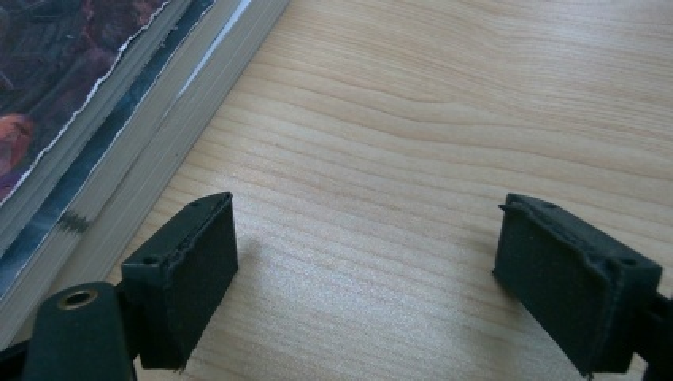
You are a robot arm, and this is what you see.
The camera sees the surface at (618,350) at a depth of 6.1 centimeters.
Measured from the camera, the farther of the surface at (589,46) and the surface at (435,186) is the surface at (589,46).
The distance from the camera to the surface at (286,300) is 9.9 centimeters.
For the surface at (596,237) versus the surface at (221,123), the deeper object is the surface at (221,123).
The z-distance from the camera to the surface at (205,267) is 7.2 centimeters.
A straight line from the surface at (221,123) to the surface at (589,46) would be 15.7 centimeters long.
